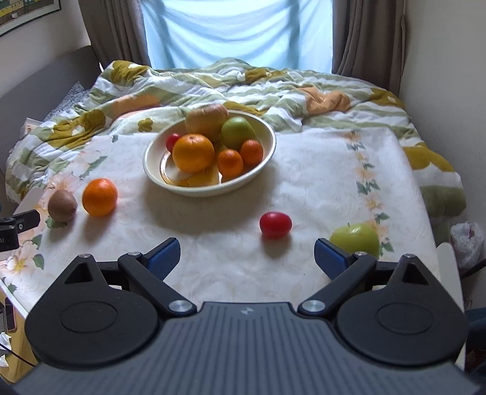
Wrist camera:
To pick up the red tomato at pixel [275, 224], how wide is it across? (in m)
roughly 0.03 meters

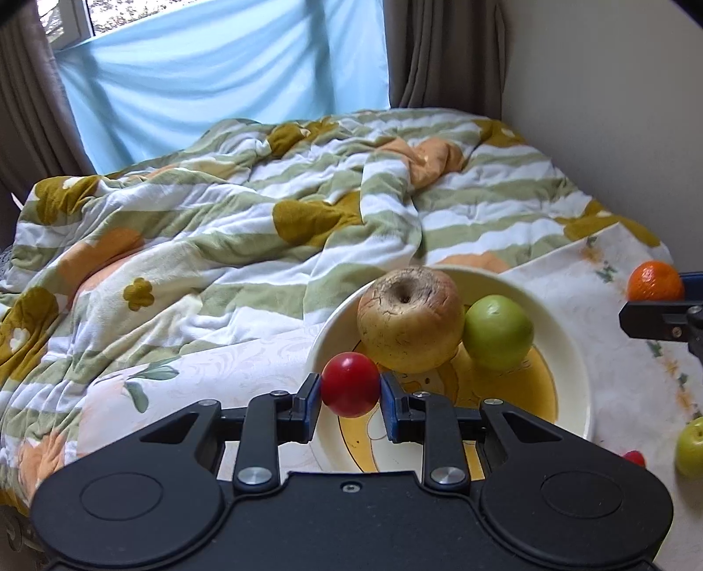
To pick up the wrinkled yellow apple at pixel [411, 312], how wide is it across? (in m)
roughly 0.07 meters

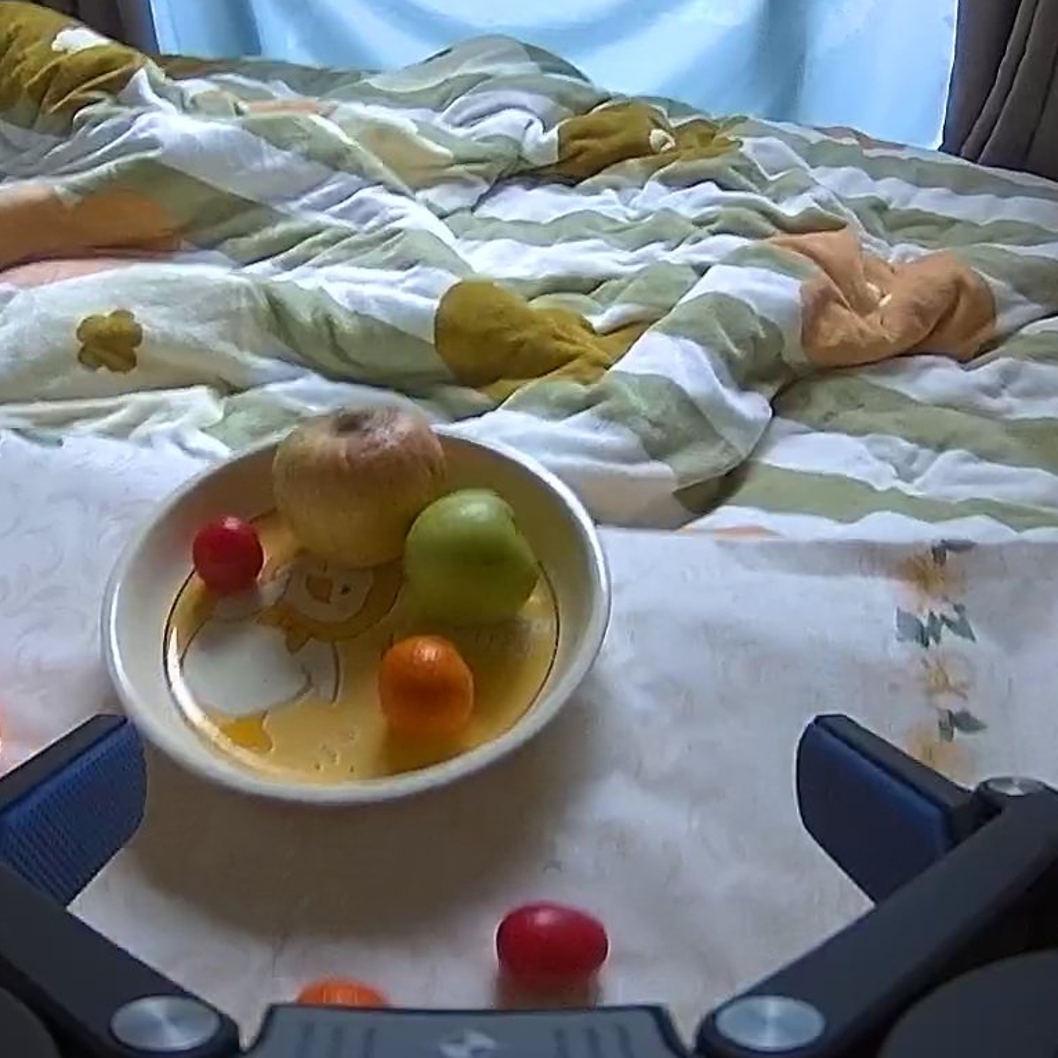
To pick up the green apple at pixel [467, 564], how wide is it across? (in m)
roughly 0.05 meters

